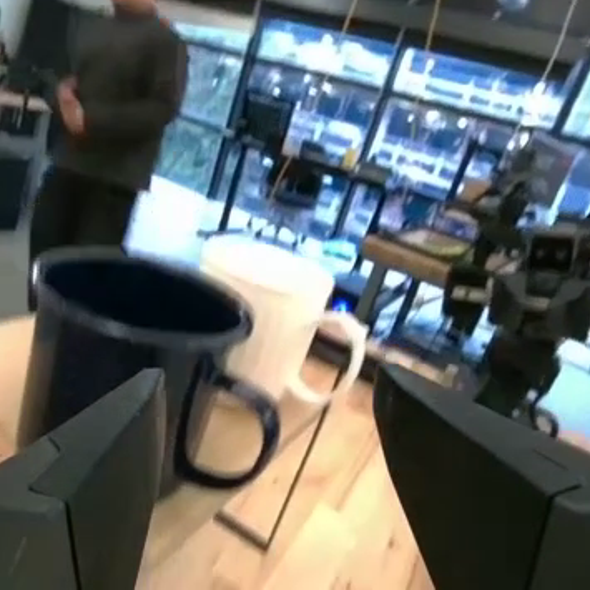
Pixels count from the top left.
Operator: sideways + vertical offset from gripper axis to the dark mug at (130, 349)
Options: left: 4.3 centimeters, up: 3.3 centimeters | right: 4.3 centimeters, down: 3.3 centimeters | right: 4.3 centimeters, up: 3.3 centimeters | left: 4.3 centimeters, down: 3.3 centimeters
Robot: left: 4.3 centimeters, down: 3.3 centimeters
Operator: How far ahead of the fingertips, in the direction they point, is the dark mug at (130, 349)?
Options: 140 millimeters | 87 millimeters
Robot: 87 millimeters
